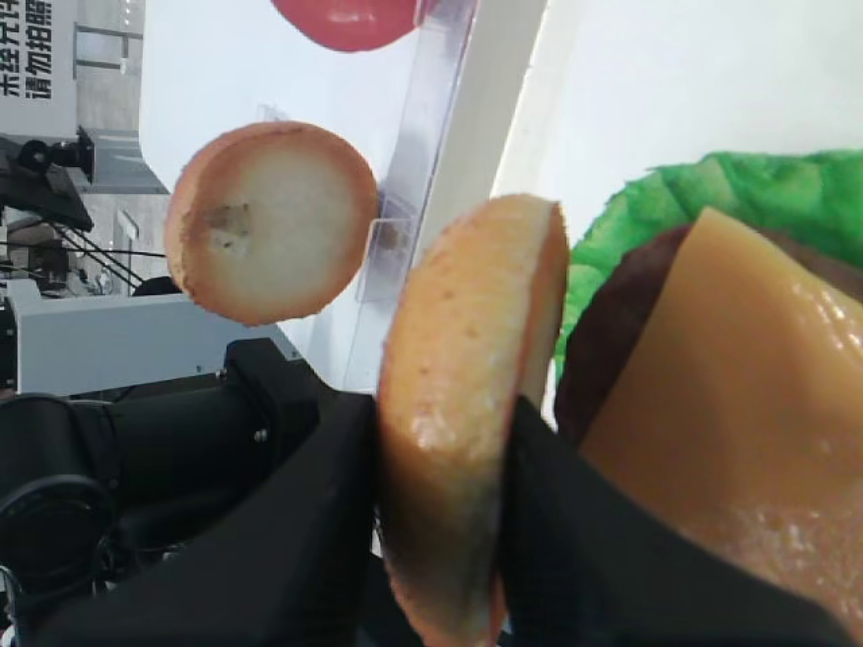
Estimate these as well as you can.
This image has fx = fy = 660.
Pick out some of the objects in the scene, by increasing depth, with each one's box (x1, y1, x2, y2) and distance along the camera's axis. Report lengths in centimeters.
1. yellow cheese slice: [581, 210, 863, 640]; 13.5 cm
2. green lettuce leaf: [554, 151, 863, 379]; 14.8 cm
3. brown meat patty: [554, 225, 863, 445]; 16.7 cm
4. clear plastic holder: [343, 0, 477, 392]; 26.9 cm

